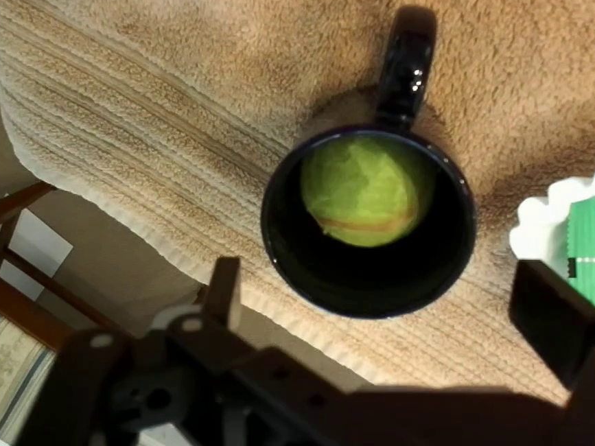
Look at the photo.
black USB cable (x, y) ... Black USB cable not found
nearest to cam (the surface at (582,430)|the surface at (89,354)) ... surface at (582,430)
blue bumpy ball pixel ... Not in view
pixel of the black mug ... (377,287)
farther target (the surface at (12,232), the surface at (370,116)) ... surface at (12,232)
